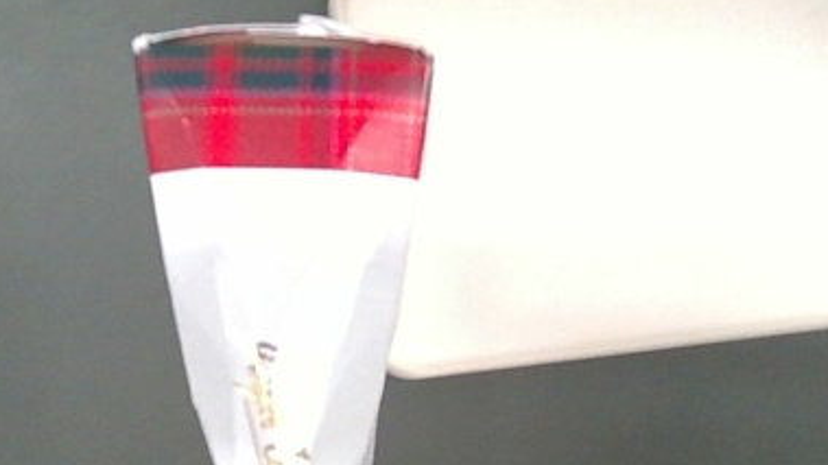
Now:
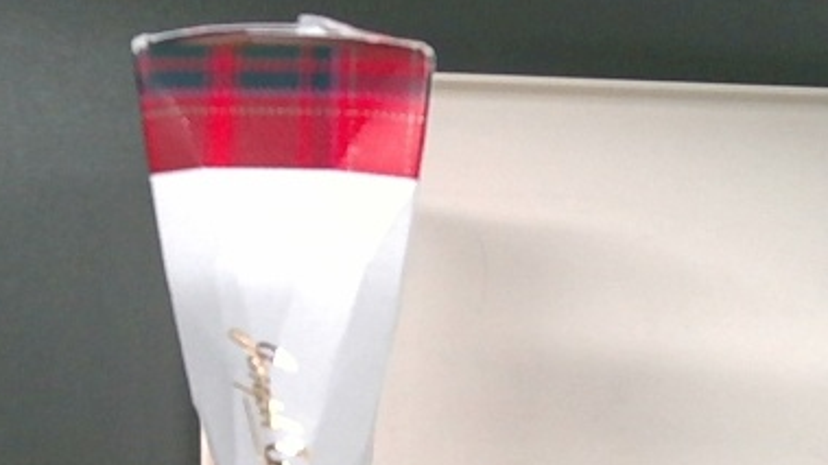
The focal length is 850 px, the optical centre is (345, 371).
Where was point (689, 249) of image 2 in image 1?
[678, 36]
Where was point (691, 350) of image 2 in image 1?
[687, 109]
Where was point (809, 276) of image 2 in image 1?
[765, 44]
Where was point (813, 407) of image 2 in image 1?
[778, 140]
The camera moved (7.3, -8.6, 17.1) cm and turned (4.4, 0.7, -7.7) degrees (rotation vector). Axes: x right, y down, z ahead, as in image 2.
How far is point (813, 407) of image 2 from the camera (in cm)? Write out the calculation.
In image 1: (778, 140)
Lens distortion: small
With the camera's turn undone = (778, 140) rotated by (-4.4, -0.7, 7.7) degrees = (781, 267)
Disparity in y = 267 - 407 = -140 px
Pixels from centre = 267 - 371 = -104 px
Depth = (focal length × move down - pixels from centre × move ahead) / disparity = (850 × (-8.6) - (-104) × 17.1) / (-140) = (-7310 - (-1778.4)) / (-140) = -5531.6 / (-140) = 39.5 cm
